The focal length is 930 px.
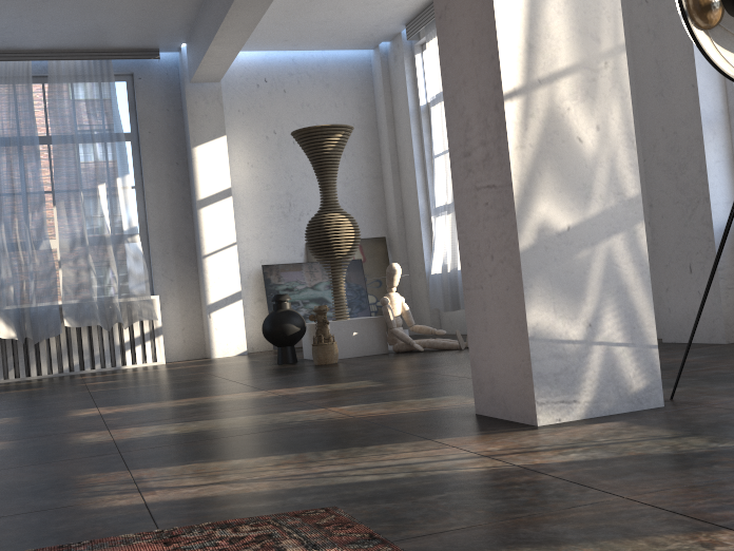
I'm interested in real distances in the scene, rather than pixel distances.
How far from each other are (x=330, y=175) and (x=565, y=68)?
5785 mm

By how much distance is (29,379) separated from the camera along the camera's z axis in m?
11.1

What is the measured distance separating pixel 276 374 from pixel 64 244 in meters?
4.60

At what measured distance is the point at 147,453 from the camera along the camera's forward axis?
13.1ft

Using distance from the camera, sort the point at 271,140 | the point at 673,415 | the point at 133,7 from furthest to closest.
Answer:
the point at 271,140
the point at 133,7
the point at 673,415

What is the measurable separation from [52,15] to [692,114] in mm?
6956

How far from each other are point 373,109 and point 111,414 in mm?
8026

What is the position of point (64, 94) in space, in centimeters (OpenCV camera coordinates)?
(-374, -223, 1153)

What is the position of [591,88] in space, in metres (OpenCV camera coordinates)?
(0.91, -0.76, 3.81)

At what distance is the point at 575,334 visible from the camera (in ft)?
12.2

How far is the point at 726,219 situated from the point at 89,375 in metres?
7.28

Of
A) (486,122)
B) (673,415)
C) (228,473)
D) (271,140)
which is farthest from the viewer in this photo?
(271,140)

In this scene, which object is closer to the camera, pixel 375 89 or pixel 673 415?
pixel 673 415

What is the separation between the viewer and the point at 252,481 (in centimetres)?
309

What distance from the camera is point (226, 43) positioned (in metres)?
10.2

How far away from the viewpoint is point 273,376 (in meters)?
7.69

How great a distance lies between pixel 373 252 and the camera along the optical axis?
42.2 ft

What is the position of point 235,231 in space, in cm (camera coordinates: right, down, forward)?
(-173, -58, 1233)

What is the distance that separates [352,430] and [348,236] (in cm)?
533

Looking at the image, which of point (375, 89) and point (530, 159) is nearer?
point (530, 159)

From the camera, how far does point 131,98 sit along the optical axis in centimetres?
1196

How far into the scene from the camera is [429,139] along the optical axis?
1213 cm

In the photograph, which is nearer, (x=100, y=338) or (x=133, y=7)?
(x=133, y=7)
